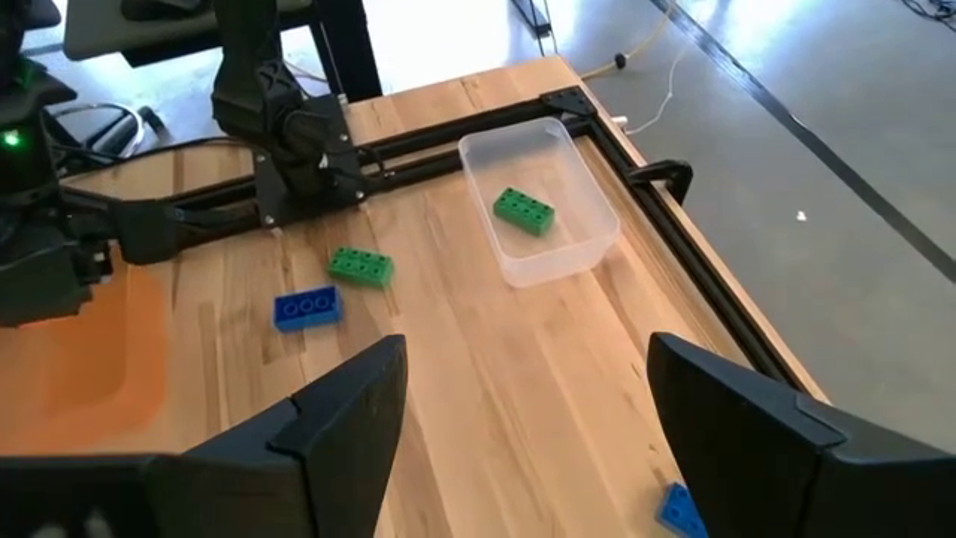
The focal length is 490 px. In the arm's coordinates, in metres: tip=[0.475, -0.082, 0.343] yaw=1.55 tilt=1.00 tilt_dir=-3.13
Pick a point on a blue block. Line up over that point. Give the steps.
Blue block: pixel (306, 308)
Going straight down, the gripper lands: below the image
Error right in the image ~ -0.213 m
Error up in the image ~ 0.215 m
Image right, in the arm's axes = (cos(yaw), sin(yaw)) = (cos(1.55), sin(1.55)) = (0.021, 1.000)
Image up, in the arm's axes = (-sin(yaw), cos(yaw)) = (-1.000, 0.021)
Move = error right * image right + error up * image up = -0.213 * (0.021, 1.000) + 0.215 * (-1.000, 0.021) = (-0.219, -0.208) m
Goal = tip + move = (0.475, -0.082) + (-0.219, -0.208) = (0.256, -0.290) m
Distance to move = sqrt((-0.219)**2 + (-0.208)**2) = 0.302 m
Lined up before moving (within 0.02 m)? 0.302 >= 0.02, so no
